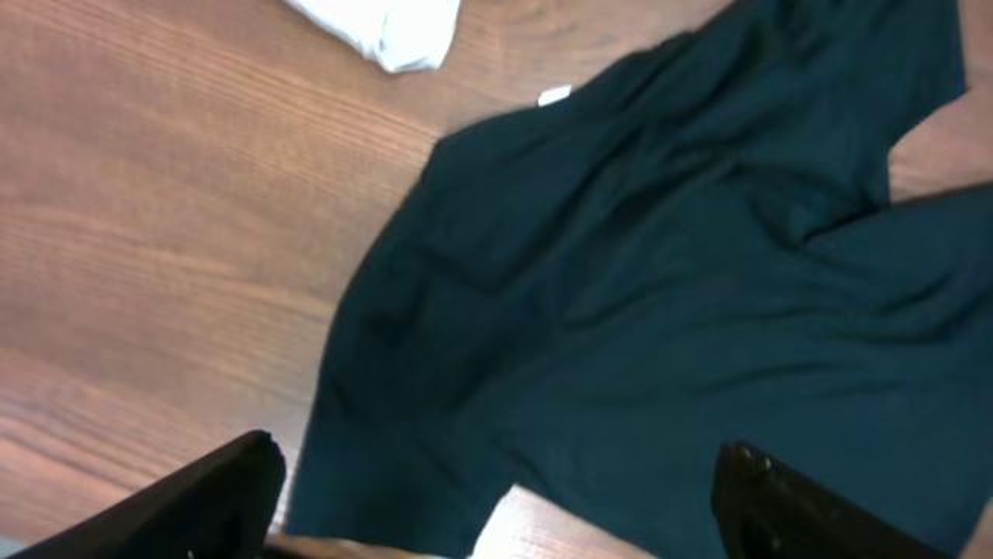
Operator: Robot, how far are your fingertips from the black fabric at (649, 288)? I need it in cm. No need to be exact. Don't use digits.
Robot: thirty-five centimetres
